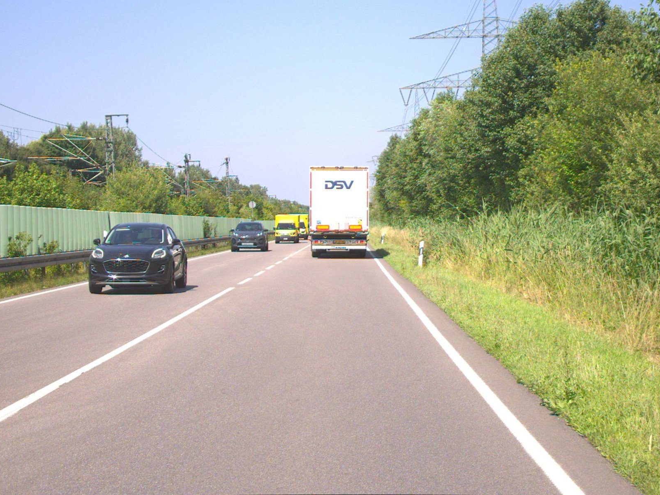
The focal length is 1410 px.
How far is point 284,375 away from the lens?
1419cm

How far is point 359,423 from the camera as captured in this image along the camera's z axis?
10.8 m

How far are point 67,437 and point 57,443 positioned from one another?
32 centimetres

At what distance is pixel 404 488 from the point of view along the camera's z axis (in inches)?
320

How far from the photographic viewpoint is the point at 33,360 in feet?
51.9

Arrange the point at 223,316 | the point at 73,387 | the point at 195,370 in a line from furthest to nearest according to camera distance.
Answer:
the point at 223,316 > the point at 195,370 > the point at 73,387

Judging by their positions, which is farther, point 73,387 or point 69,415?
point 73,387

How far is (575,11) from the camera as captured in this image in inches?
1939

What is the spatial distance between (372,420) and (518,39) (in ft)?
136

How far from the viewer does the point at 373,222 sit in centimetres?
5984

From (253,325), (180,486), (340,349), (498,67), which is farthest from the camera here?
(498,67)

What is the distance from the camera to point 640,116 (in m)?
32.4

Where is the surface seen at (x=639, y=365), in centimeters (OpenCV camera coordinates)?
(339, 128, 1545)

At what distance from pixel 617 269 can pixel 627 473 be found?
58.8 ft

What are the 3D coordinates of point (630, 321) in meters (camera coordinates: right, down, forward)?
(4.59, 1.13, 21.55)

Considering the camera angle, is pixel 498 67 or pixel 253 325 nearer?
pixel 253 325

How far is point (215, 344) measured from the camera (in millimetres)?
17674

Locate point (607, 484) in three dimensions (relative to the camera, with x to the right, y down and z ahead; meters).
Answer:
(1.64, 1.39, 8.33)

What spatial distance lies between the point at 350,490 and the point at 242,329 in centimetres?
1203

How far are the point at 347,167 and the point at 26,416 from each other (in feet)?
162

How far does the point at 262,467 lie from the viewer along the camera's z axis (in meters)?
8.86

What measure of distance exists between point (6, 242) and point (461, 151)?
132ft
